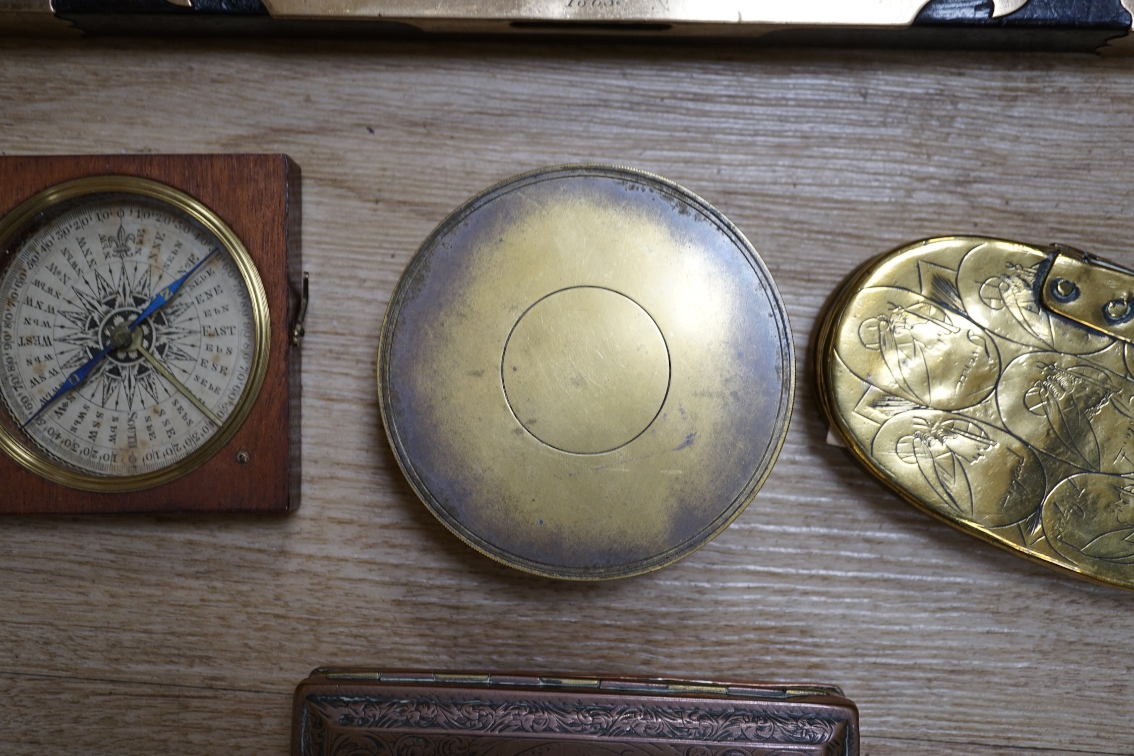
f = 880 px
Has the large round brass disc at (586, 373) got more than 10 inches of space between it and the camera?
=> no
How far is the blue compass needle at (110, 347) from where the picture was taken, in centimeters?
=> 17.3 centimeters
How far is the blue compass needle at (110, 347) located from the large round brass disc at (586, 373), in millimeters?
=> 94 millimeters
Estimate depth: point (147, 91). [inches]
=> 7.3 inches
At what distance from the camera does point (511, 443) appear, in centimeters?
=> 16.6 centimeters
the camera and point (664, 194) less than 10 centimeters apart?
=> no
